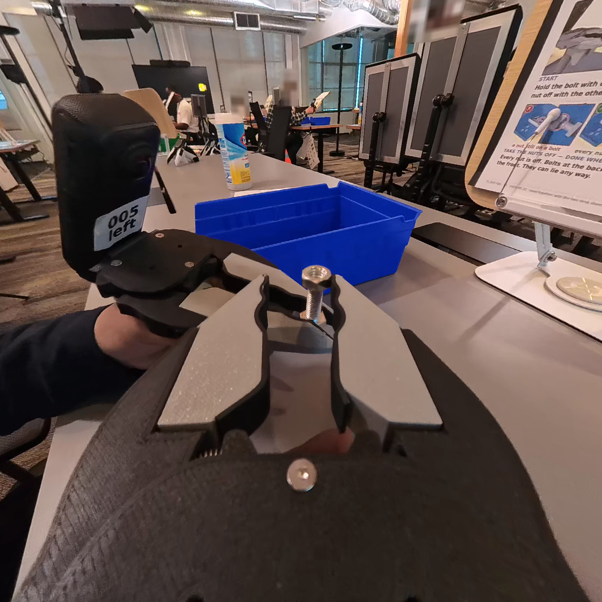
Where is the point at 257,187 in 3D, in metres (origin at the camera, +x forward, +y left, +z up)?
(0.888, 0.153, 0.400)

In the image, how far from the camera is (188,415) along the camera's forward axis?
64mm

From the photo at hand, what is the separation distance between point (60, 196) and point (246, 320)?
0.412 feet

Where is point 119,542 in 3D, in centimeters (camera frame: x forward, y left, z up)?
(4.1, 3.0, -3.9)

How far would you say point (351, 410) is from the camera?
70 mm

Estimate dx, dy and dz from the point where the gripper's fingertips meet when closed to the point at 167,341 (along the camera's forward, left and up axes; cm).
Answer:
(3.2, 9.7, -4.4)

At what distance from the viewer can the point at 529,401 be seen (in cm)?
23.2

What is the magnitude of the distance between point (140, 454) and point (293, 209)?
470 millimetres

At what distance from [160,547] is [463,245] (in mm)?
574

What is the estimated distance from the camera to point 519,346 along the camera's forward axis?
0.930 feet

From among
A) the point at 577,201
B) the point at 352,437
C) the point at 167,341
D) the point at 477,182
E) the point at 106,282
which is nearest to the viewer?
the point at 106,282

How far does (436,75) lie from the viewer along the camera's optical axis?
0.723 metres

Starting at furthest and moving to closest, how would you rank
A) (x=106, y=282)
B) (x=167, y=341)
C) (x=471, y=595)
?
(x=167, y=341), (x=106, y=282), (x=471, y=595)

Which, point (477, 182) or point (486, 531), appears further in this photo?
point (477, 182)

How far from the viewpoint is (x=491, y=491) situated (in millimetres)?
51

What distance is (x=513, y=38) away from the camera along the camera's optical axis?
569 millimetres

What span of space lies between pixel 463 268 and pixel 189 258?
0.426 m

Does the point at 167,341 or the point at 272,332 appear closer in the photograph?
the point at 272,332

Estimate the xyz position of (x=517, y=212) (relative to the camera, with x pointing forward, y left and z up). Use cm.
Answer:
(29.6, -25.4, 10.4)

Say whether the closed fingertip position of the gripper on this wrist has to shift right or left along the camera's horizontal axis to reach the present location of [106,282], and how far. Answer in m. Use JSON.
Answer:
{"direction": "left", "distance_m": 0.114}

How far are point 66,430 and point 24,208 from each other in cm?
496.3

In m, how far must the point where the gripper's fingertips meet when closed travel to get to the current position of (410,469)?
0.115

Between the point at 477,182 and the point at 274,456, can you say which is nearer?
the point at 274,456

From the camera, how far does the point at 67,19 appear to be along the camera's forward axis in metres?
1.058

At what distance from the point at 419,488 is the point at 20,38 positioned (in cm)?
863.6

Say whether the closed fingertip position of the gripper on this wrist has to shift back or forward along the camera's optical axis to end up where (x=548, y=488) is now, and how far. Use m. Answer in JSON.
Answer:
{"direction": "forward", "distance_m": 0.027}

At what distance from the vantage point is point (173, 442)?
5.9 cm
